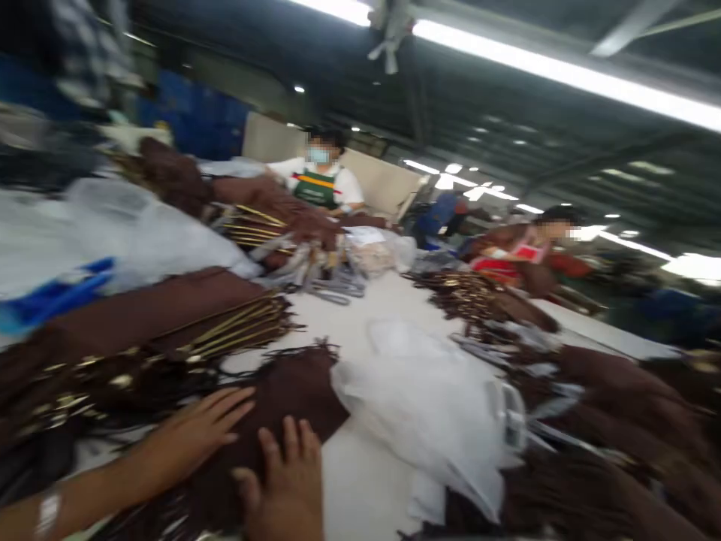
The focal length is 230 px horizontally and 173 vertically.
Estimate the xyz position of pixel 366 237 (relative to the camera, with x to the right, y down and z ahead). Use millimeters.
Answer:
(24, -185, 1009)

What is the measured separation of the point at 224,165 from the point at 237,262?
41.19 inches

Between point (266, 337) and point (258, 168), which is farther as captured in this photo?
point (258, 168)

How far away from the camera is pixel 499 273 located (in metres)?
1.643

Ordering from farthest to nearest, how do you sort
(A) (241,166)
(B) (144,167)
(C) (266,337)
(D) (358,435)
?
(A) (241,166) → (B) (144,167) → (C) (266,337) → (D) (358,435)

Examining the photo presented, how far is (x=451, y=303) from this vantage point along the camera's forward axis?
103.0cm

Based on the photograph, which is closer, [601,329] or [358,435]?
[358,435]

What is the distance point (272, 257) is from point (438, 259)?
936mm

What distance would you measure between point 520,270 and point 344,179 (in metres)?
1.462

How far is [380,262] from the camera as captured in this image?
3.399 ft

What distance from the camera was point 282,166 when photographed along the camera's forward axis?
5.185 feet

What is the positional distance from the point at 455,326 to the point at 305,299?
0.582 m

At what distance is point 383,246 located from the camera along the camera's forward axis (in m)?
1.009

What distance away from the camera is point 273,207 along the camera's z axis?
2.542 feet

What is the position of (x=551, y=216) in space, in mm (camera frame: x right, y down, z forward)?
(1244, -466, 1566)

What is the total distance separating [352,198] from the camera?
1.716 meters

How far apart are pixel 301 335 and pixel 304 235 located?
1.189 ft

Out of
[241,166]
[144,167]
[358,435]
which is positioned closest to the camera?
[358,435]

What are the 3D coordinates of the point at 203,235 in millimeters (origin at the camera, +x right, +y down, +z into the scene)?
(-388, -116, 575)

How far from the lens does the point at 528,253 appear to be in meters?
1.554

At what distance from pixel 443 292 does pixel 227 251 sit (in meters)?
0.892

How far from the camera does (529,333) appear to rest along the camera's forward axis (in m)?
0.873

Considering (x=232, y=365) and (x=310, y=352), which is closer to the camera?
(x=232, y=365)
